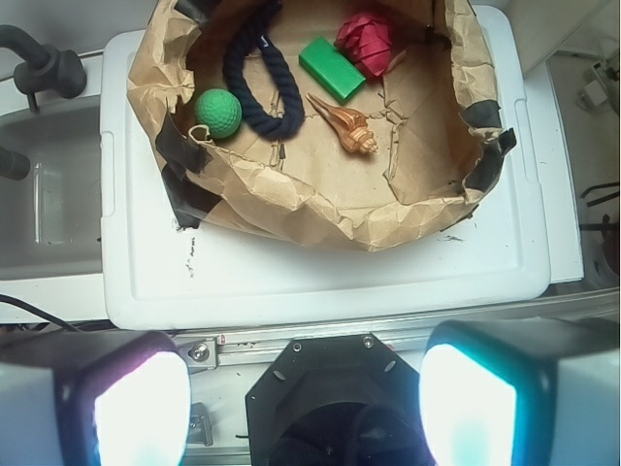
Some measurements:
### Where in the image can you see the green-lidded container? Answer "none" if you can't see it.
none

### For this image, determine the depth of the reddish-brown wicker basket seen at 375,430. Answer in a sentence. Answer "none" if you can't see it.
none

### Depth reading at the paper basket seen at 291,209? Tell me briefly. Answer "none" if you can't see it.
178 millimeters, roughly.

